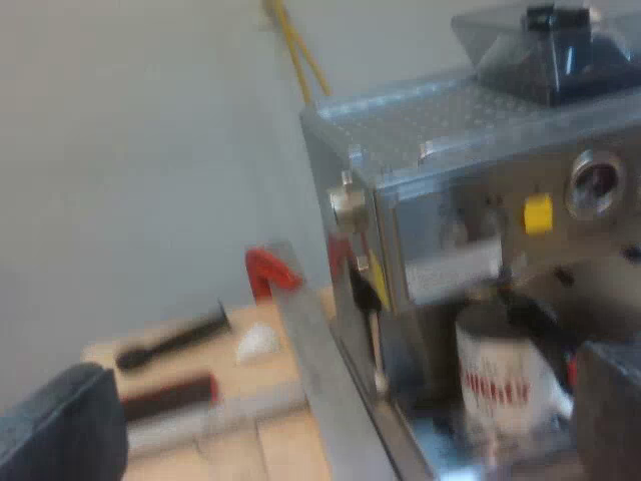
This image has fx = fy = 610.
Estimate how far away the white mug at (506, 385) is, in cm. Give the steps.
Physical size ≈ 11.2 cm
Edge pixels: (459, 314), (534, 427)
Size in pixels = √((534 - 459)² + (427 - 314)²) = 136 px
Distance from the camera = focal length × physical size / size in pixels = 610 × 11.2 / 136 = 50.2 cm
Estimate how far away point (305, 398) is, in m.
0.67
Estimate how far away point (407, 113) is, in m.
0.55
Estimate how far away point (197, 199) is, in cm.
104.1
